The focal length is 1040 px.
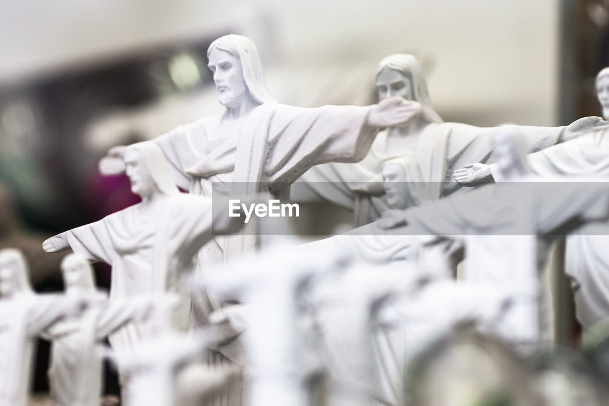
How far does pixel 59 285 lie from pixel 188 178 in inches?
138

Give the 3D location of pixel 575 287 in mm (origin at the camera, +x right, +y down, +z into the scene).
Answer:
(1039, 326, 3974)

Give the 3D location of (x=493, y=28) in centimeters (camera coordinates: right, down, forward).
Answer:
(146, -135, 802)

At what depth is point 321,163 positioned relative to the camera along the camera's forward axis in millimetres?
4176

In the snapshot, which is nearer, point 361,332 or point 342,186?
point 361,332

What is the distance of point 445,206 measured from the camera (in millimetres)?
3807

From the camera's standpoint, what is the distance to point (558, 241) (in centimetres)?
416

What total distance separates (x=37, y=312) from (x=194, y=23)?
5003 mm

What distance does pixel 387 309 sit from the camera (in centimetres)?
366

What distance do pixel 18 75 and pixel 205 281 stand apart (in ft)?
20.7

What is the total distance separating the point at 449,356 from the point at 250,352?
2.21 feet

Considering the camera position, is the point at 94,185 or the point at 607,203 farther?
the point at 94,185

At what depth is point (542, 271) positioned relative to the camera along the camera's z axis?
3667mm

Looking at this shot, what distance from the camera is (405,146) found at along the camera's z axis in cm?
460

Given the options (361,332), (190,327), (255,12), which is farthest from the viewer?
(255,12)

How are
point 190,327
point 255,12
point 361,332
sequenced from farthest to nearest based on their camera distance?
point 255,12
point 190,327
point 361,332

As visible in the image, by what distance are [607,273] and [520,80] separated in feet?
14.3

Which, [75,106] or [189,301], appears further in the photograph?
[75,106]

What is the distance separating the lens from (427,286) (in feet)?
11.7

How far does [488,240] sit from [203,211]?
1039mm

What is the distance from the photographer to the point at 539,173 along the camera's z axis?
3.89 metres

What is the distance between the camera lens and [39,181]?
355 inches

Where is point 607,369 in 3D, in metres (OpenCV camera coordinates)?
(0.89, 0.49, 3.05)
